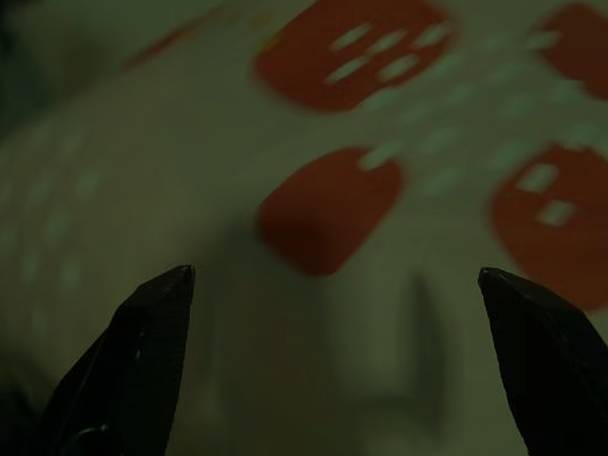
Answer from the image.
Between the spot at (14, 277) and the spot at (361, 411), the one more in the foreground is the spot at (361, 411).
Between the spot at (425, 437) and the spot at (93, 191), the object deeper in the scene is the spot at (93, 191).
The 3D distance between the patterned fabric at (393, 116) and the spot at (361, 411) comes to 11.4 centimeters.
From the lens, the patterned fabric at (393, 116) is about 19.6 centimeters away.
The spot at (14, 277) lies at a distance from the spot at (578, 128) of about 24.6 centimeters.
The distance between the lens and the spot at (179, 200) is 18.8 centimeters.
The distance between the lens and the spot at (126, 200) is 19.2 centimeters.
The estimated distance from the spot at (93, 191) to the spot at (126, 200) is 1.7 centimeters.
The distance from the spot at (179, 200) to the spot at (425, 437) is 12.4 centimeters.
